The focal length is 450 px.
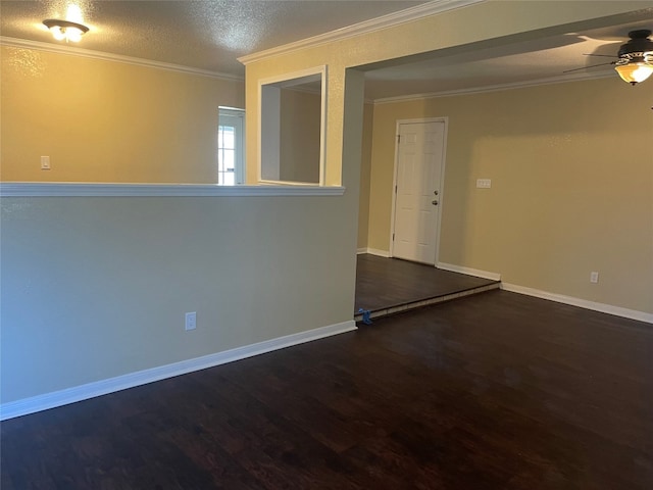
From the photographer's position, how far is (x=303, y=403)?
8.98ft

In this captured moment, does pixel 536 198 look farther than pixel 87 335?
Yes

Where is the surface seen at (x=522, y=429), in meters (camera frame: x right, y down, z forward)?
(1.10, 1.03, 2.54)

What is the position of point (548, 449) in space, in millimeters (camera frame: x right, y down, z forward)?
(1151, 1061, 2355)

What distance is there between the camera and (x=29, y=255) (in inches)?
97.6

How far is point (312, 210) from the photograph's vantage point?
3.64 metres

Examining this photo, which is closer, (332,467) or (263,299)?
(332,467)

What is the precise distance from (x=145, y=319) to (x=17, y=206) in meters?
0.97

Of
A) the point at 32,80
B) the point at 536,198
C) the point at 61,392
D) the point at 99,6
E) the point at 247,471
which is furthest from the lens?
the point at 536,198

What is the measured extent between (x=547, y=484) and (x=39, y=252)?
2838 mm

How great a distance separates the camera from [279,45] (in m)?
3.97

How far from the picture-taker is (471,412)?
106 inches

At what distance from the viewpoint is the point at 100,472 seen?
2.07 metres

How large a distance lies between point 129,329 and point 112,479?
102 centimetres

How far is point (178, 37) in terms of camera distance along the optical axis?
3799 millimetres

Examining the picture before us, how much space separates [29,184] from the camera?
2.39 metres

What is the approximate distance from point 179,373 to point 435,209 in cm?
431

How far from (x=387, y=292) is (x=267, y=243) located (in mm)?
1931

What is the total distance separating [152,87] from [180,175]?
964 millimetres

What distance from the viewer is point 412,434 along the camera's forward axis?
245 centimetres

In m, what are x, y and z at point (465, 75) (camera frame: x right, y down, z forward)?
(1.50, -1.83, 4.89)

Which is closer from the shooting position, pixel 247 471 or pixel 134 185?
pixel 247 471

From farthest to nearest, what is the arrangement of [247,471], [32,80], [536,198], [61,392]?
1. [536,198]
2. [32,80]
3. [61,392]
4. [247,471]
